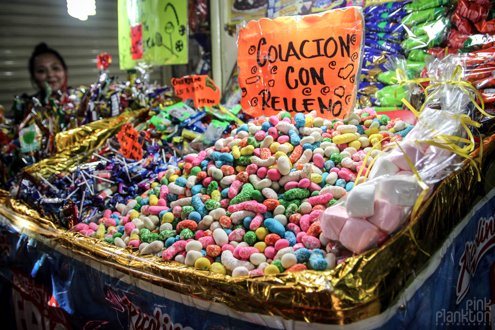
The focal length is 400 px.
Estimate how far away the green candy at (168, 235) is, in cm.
59.1
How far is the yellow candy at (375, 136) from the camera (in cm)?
63.6
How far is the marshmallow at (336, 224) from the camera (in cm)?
48.2
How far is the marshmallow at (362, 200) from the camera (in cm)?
46.7
